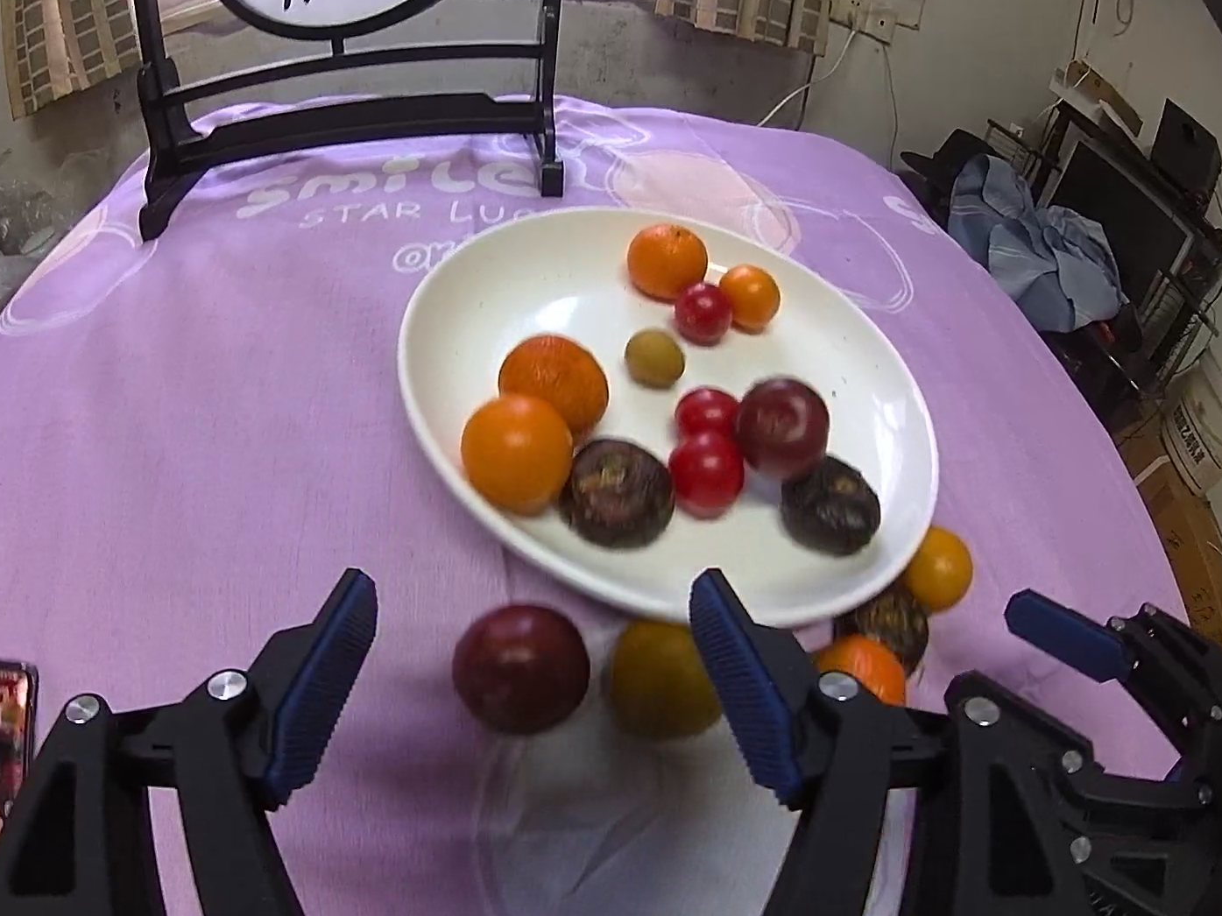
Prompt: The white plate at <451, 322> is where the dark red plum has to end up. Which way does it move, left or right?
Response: Left.

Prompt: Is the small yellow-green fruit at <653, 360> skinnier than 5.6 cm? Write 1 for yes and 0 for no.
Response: 1

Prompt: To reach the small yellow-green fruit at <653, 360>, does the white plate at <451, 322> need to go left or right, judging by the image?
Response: Right.

